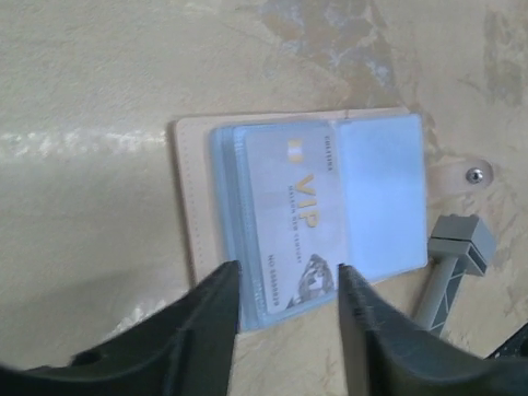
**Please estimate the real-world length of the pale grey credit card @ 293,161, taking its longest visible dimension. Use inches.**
3.4 inches or so.

